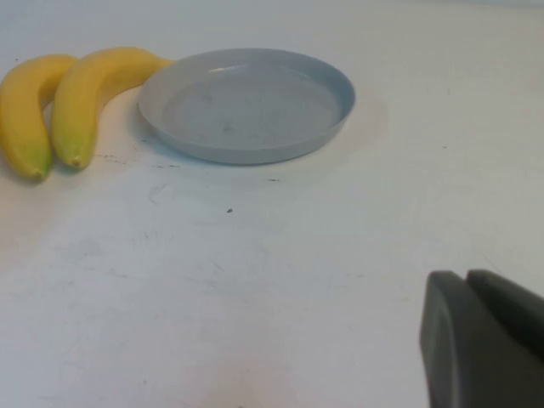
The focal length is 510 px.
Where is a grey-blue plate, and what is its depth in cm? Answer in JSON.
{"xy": [247, 149], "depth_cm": 39.4}
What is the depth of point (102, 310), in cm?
29.5
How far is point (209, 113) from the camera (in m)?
0.455
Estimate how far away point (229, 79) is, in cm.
50.1
